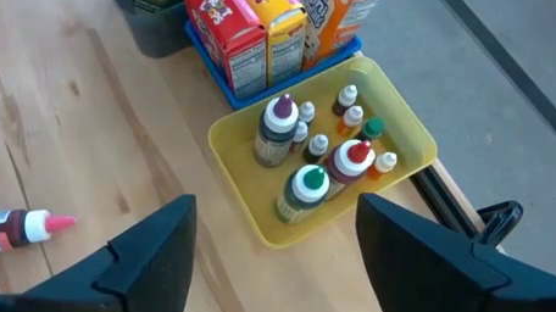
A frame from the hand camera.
- would 50 cm of forward travel leave the gripper short of the purple cap
Yes or no?
- no
- What is the Euclidean distance from the gripper fingertips to the yellow bin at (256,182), in cm?
- 30.1 cm
- From the tips of the fingers, how far forward along the approach axis is the purple-capped bottle, in cm?
- 22.4 cm
